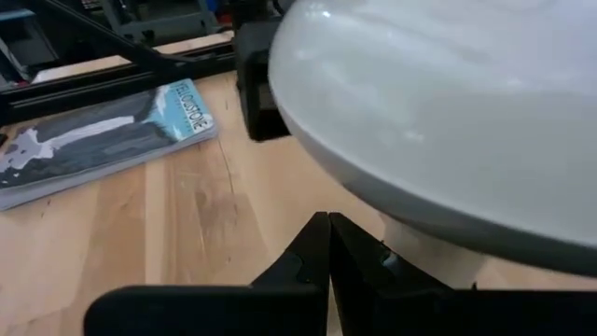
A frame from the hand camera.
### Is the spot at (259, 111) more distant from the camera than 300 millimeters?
no

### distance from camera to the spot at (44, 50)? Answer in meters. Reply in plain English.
From the viewpoint of this photo, the spot at (44, 50) is 1.828 meters away.

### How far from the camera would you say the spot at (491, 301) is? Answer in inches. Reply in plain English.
The spot at (491, 301) is at a depth of 1.3 inches.

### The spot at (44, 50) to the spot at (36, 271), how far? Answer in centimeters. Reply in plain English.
The spot at (36, 271) lies at a distance from the spot at (44, 50) of about 226.7 centimeters.

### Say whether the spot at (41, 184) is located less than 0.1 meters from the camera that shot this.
no

